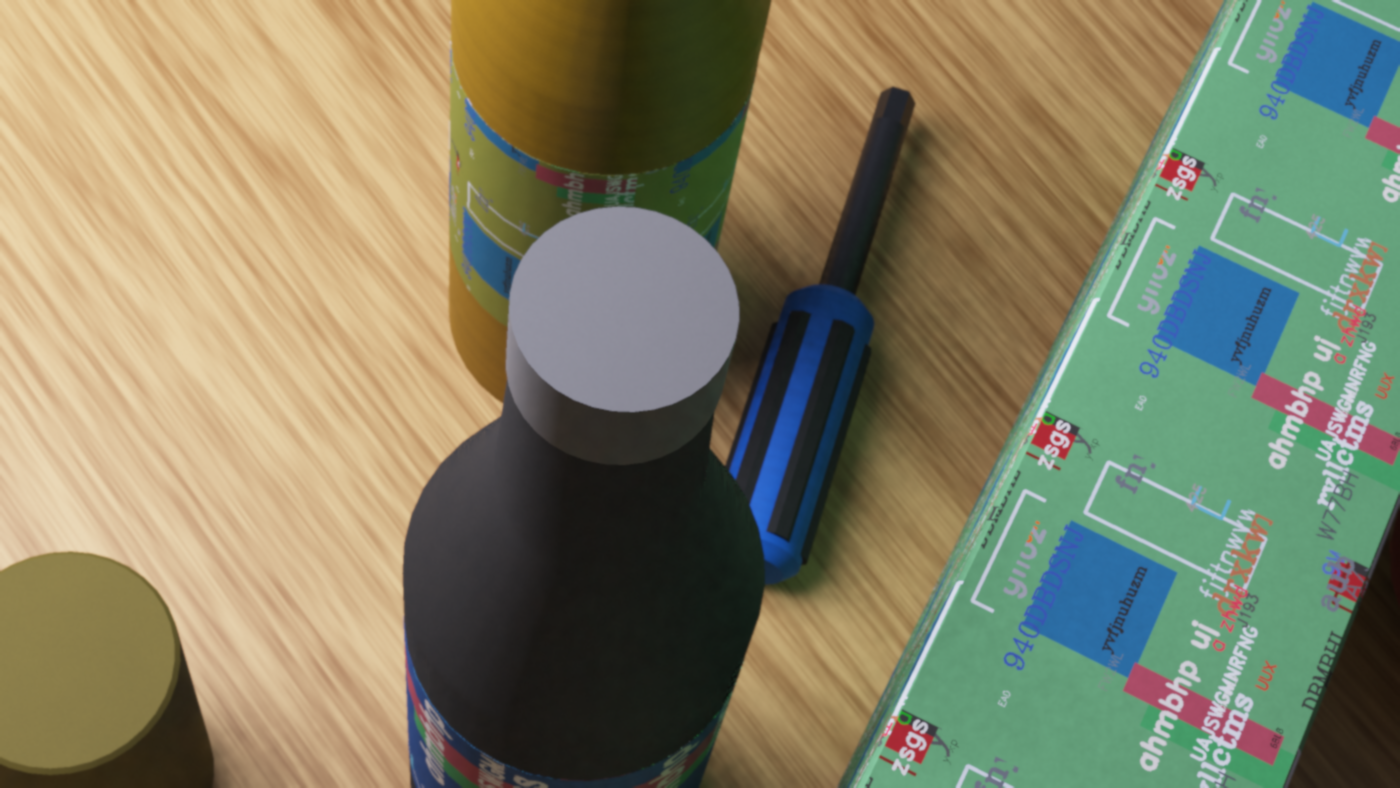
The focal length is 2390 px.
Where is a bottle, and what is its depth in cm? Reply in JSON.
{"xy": [588, 530], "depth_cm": 34.1}
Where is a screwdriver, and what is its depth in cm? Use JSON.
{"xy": [816, 366], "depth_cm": 54.4}
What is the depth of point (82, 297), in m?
0.558
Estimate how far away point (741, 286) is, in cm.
57.7
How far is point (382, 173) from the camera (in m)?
0.580
